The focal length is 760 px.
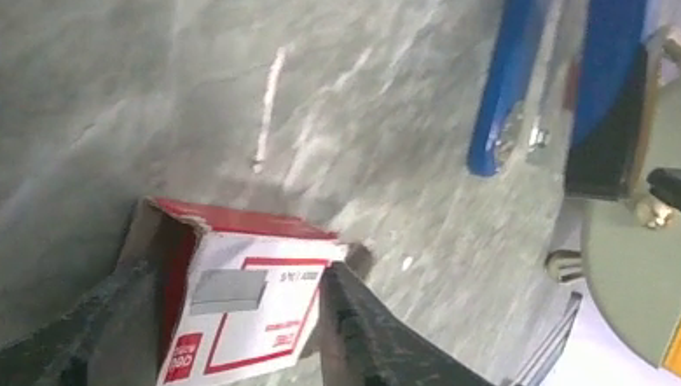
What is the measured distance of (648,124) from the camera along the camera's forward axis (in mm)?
296

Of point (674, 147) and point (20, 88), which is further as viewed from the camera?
point (674, 147)

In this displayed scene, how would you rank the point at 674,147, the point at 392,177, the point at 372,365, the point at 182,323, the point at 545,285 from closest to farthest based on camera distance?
the point at 372,365 < the point at 182,323 < the point at 392,177 < the point at 674,147 < the point at 545,285

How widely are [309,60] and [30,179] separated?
0.082 metres

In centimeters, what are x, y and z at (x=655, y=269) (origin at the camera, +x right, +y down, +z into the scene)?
(20.1, 4.9, 50.6)

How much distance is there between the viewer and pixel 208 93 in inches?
6.05

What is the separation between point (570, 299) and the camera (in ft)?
2.524

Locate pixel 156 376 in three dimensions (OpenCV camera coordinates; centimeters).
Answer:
(-3.5, 3.5, 14.1)

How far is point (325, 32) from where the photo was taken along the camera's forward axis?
0.608ft

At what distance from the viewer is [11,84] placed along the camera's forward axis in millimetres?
110

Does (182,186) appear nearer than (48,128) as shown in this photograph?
No

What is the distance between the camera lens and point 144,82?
136 millimetres

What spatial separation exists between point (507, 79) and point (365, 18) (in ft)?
0.387

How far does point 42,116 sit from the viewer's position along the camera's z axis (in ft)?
0.387

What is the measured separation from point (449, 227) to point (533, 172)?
0.378 feet

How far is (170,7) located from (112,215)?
41 millimetres

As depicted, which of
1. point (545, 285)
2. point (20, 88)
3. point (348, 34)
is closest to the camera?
point (20, 88)

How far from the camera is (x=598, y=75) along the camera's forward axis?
0.934ft

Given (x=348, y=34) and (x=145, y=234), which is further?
(x=348, y=34)

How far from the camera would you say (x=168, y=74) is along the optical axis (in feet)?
0.461

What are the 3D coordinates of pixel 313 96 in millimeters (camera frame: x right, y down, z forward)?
(-7, -24, 191)

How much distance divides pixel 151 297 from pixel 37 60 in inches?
1.79

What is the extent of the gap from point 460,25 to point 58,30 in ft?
0.557
